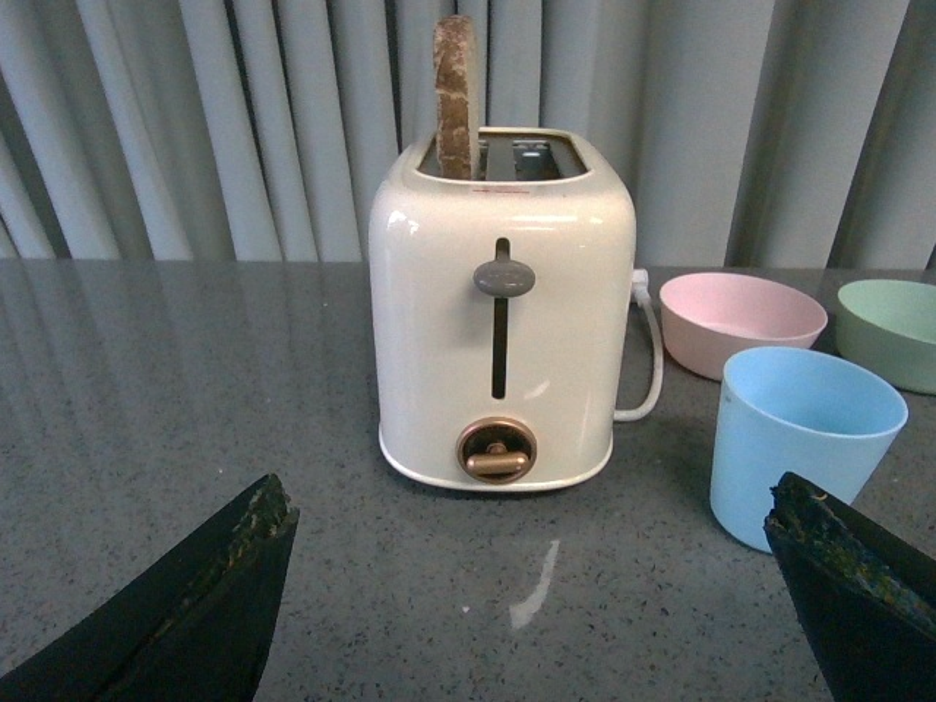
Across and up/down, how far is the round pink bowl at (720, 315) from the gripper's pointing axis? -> You'd move 20.2 cm to the right and 14.1 cm down.
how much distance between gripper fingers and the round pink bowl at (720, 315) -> About 43.7 cm.
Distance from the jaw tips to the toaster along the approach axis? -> Looks like 13.4 cm.
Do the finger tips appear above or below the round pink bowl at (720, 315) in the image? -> The finger tips appear below the round pink bowl at (720, 315) in the image.
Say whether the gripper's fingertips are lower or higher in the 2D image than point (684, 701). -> In the 2D image, the gripper's fingertips appear higher than point (684, 701).
